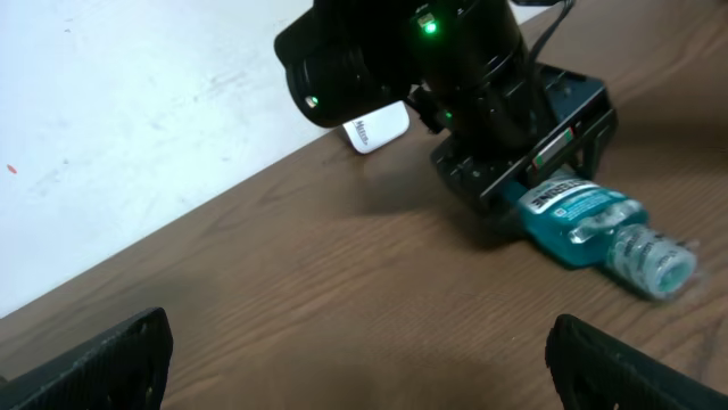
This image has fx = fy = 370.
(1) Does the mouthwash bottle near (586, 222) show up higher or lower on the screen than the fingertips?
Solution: higher
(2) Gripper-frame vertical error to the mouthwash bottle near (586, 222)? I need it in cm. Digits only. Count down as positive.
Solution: 4.0
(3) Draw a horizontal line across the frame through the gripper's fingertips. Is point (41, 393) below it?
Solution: yes
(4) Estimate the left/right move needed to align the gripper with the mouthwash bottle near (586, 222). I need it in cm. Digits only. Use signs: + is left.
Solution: -13.9
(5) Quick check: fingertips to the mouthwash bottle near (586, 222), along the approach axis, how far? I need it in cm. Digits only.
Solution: 13.3
